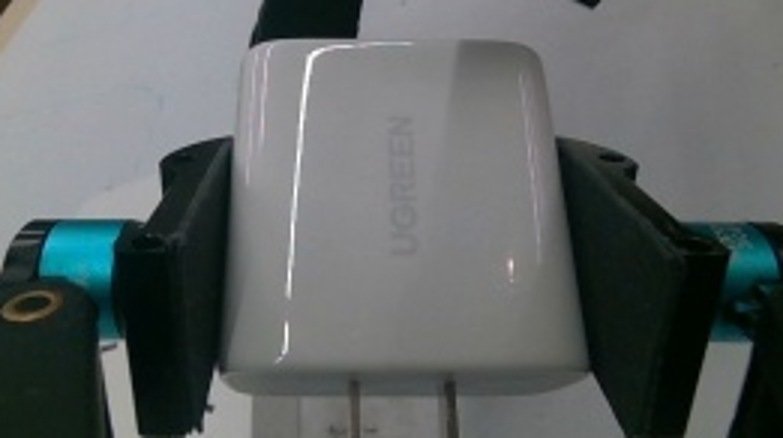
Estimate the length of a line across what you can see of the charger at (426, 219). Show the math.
True span ≈ 4.2 cm
Opposite edges: (232, 219), (565, 219)
Span in the image = 565 − 232 = 333 px
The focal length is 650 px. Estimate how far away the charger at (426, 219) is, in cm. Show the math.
Depth = focal length × true span ÷ span in the image = 650 × 4.2 ÷ 333 = 8.2 cm
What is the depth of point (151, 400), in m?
0.070
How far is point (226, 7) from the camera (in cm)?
39.4
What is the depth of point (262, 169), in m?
0.083
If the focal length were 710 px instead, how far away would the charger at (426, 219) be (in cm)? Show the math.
Depth = focal length × true span ÷ span in the image = 710 × 4.2 ÷ 333 = 9.0 cm
